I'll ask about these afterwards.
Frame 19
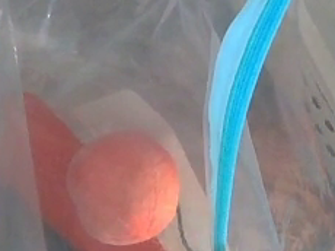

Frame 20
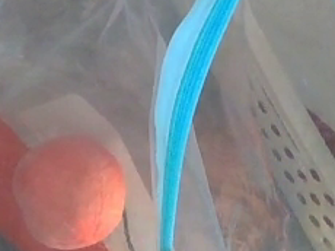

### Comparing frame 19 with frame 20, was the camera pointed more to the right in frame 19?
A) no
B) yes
A) no

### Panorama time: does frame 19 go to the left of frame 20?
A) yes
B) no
A) yes

